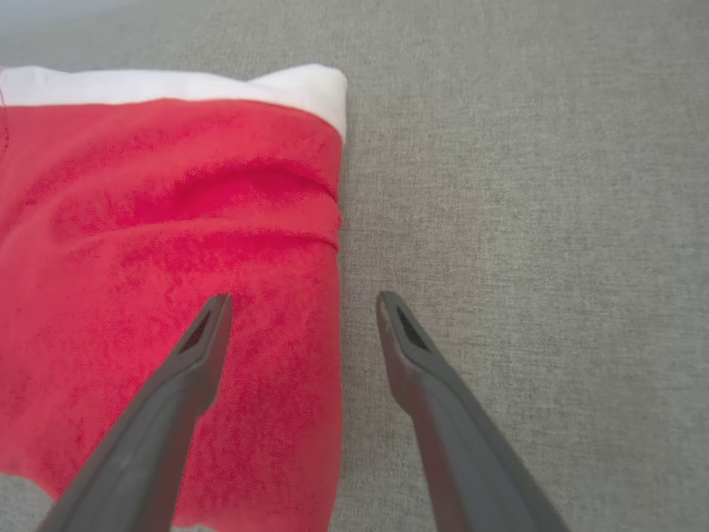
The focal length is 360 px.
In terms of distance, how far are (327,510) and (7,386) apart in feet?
0.39

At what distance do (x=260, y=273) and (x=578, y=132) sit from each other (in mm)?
133

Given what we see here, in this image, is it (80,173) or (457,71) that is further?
(457,71)

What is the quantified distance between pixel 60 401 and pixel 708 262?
0.22 meters

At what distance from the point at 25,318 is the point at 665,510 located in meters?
0.22

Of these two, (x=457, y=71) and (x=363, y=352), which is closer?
(x=363, y=352)

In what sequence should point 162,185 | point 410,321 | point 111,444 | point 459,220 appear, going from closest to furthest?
point 111,444 → point 410,321 → point 162,185 → point 459,220

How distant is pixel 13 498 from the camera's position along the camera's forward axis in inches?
5.50

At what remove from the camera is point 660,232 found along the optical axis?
134 mm

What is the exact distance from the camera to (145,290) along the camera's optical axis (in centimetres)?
11.3

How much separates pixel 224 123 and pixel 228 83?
1.6 centimetres

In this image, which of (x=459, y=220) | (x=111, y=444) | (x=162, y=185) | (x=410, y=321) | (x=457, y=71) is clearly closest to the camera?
(x=111, y=444)

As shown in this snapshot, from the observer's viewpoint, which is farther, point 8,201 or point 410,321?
point 8,201

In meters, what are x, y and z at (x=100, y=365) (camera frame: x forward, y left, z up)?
(0.109, 0.085, -0.033)

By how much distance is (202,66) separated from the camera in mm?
195

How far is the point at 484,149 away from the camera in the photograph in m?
0.15

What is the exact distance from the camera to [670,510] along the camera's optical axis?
11.0 cm

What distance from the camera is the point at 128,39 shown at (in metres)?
0.22

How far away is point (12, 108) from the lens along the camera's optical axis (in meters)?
0.13

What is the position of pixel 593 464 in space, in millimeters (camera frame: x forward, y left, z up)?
(116, -77, -64)

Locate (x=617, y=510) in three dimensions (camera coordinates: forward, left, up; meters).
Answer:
(0.112, -0.083, -0.077)

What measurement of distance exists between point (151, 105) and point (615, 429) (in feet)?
0.63

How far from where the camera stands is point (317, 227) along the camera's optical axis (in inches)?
4.90
